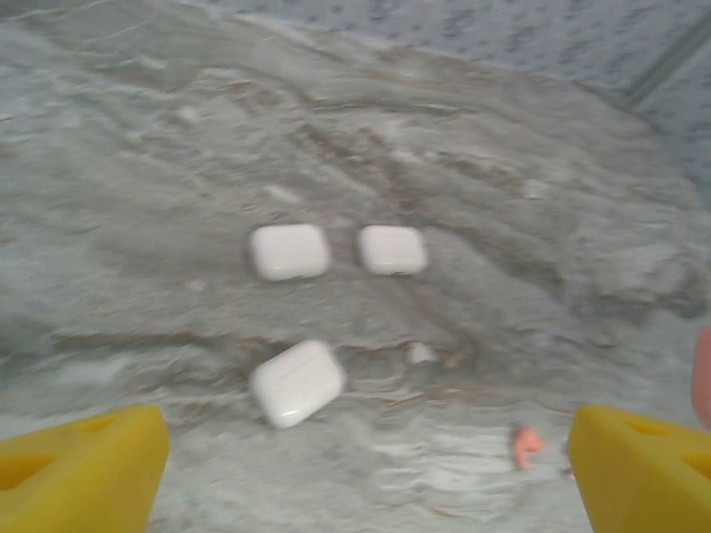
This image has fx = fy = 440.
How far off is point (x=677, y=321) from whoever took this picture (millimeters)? approx. 496 millimeters
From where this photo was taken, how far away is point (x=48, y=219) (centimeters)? approx. 29.6 centimeters
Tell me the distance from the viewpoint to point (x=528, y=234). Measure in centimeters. approx. 47.5 centimeters
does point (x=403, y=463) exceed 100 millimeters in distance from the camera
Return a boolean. true
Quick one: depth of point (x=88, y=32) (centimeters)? approx. 39.2 centimeters
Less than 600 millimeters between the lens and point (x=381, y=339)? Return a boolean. true
